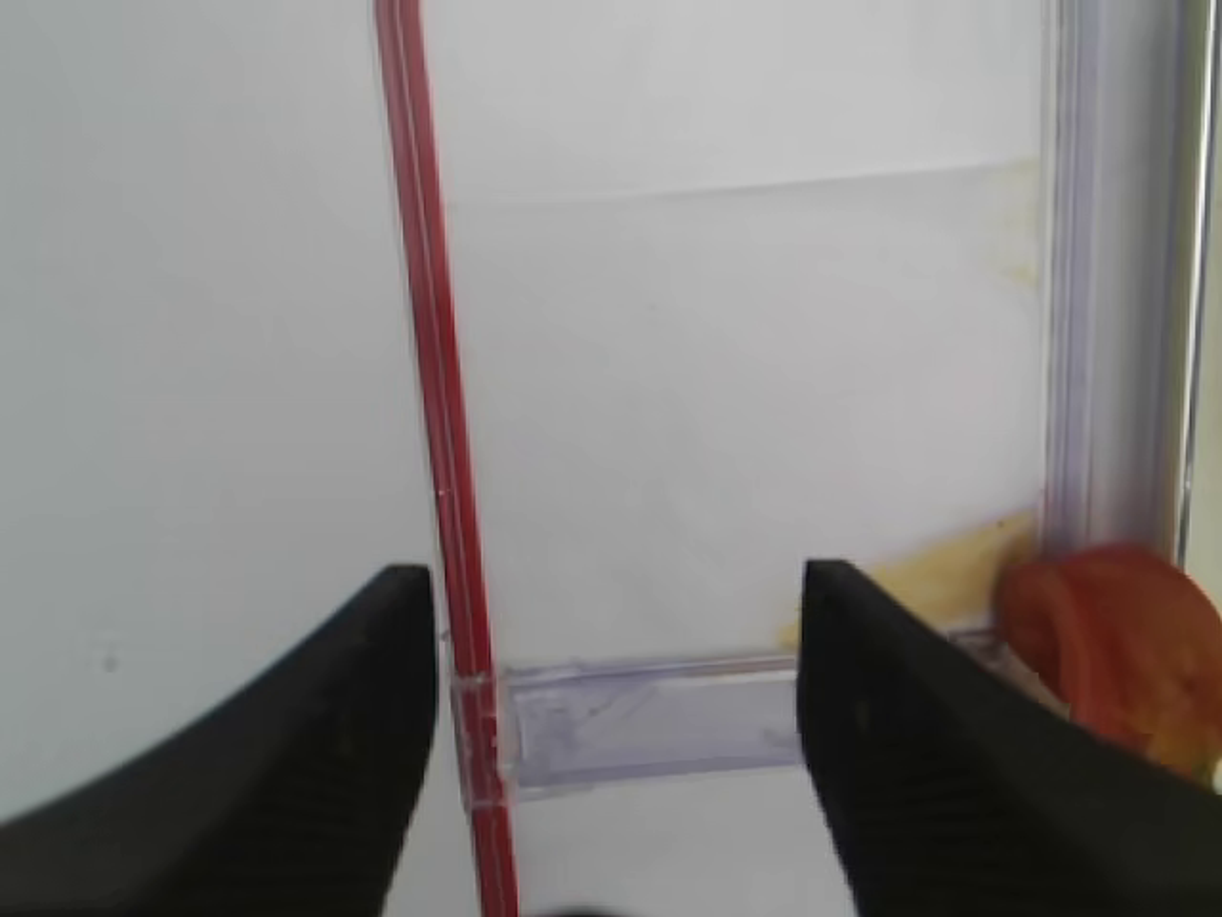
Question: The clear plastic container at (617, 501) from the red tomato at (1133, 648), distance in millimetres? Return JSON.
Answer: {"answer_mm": 130}

